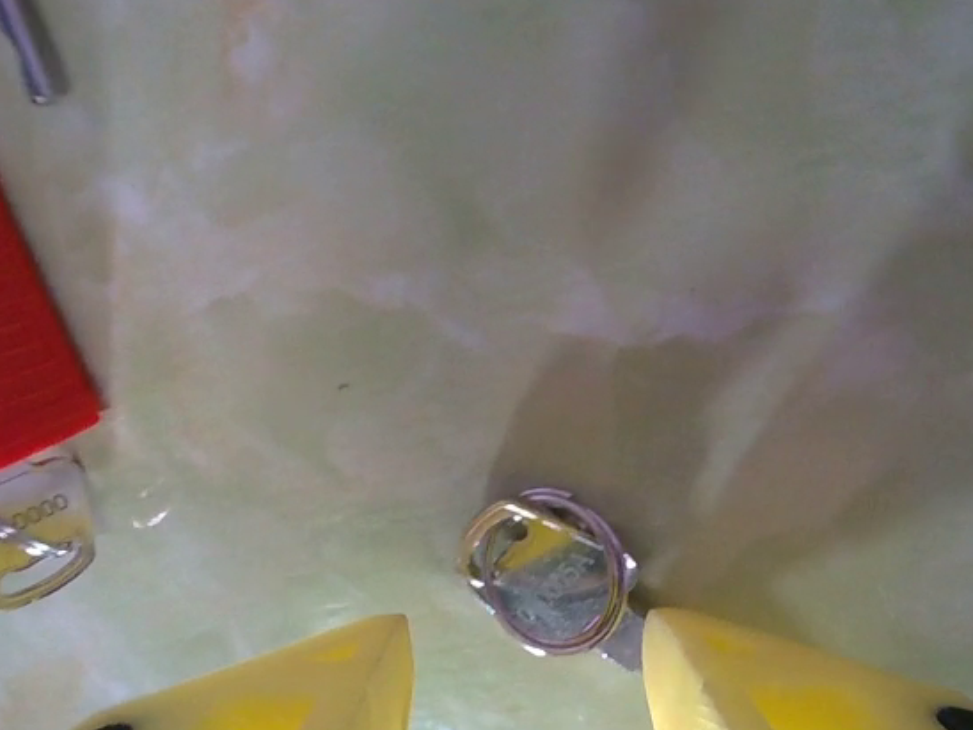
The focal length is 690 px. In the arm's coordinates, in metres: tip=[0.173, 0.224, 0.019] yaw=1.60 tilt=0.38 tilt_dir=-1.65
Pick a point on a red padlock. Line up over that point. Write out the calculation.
Red padlock: at (23, 395)
Going straight down, the gripper lands at: (552, 606)
Error right in the picture ≈ -0.079 m
Error up in the picture ≈ 0.029 m
Picture right, in the arm's axes = (cos(yaw), sin(yaw)) = (cos(1.60), sin(1.60)) = (-0.029, 1.000)
Picture up, in the arm's axes = (-sin(yaw), cos(yaw)) = (-1.000, -0.029)
Move = error right · picture right + error up · picture up = -0.079 · (-0.029, 1.000) + 0.029 · (-1.000, -0.029) = (-0.027, -0.080) m
New position = tip + move = (0.173, 0.224) + (-0.027, -0.080) = (0.146, 0.144) m
Length of the move = √((-0.027)² + (-0.080)²) = 0.084 m
Lined up before the move (within 0.02 m)? 0.084 ≥ 0.02, so no
